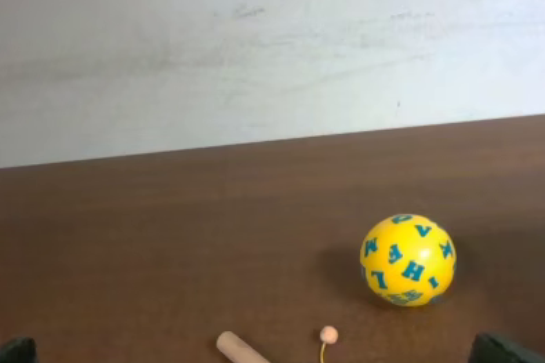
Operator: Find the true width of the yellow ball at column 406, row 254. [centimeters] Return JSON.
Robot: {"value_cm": 6.4}
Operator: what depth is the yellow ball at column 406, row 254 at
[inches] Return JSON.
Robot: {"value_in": 11.7}
